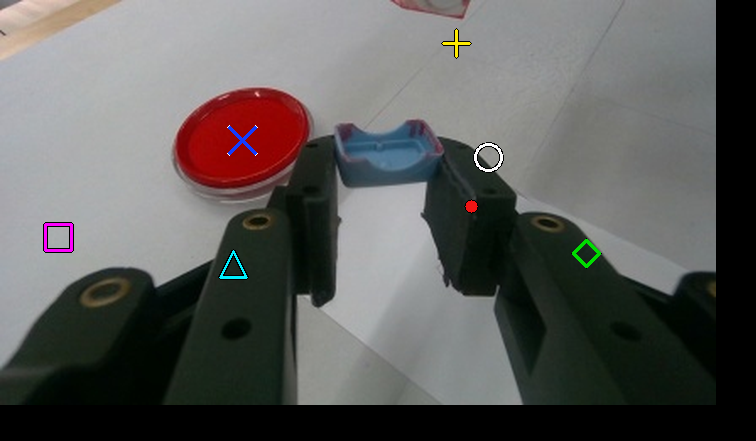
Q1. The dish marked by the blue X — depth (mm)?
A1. The dish marked by the blue X lies at roughly 202 millimeters from the camera.

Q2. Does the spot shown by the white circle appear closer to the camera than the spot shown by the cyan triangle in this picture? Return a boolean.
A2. false

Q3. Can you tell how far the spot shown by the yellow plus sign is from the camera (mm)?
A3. Measured from the camera, the spot shown by the yellow plus sign is 264 millimeters away.

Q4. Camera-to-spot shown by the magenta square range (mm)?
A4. The distance between the lens and the spot shown by the magenta square is 188 millimeters.

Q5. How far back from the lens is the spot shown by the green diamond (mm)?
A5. The scene depth at the spot shown by the green diamond is 67 millimeters.

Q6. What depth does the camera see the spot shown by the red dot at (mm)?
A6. The distance from the camera to the spot shown by the red dot is 81 millimeters.

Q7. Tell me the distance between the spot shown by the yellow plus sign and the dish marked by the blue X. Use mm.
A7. Going straight from the spot shown by the yellow plus sign to the dish marked by the blue X covers 170 millimeters.

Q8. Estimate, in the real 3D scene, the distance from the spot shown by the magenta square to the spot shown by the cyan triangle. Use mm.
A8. Between the spot shown by the magenta square and the spot shown by the cyan triangle, the distance is 182 millimeters.

